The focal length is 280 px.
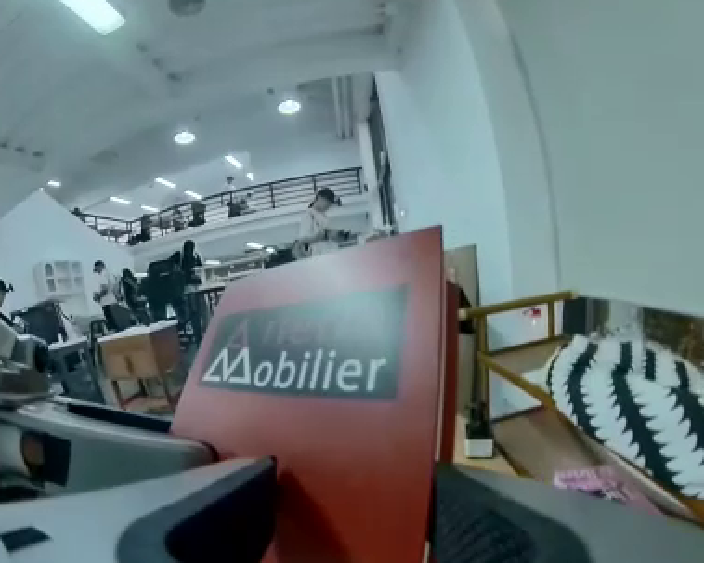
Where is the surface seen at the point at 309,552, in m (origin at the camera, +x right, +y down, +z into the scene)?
(-0.016, 0.098, 0.074)

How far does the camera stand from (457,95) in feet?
4.05

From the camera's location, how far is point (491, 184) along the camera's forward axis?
1089mm

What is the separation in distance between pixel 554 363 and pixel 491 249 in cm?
85.0

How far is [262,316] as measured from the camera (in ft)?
0.44

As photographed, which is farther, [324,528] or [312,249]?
[312,249]

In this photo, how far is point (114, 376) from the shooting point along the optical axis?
6.236 feet

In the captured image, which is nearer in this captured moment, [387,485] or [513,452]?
[387,485]

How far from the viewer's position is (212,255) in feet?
17.81

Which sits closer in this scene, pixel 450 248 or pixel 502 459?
pixel 502 459

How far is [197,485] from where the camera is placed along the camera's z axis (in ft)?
0.18

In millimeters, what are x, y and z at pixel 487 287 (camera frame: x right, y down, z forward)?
(639, 15, 1252)

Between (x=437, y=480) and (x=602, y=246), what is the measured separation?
1.06 metres

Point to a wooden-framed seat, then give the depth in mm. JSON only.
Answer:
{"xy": [560, 446], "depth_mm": 531}

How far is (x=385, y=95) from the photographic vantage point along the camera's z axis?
293.0 cm

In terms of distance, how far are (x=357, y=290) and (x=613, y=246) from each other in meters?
1.01

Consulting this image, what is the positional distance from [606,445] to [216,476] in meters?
0.42

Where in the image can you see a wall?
(686, 71)

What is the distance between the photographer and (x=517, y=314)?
1072 mm
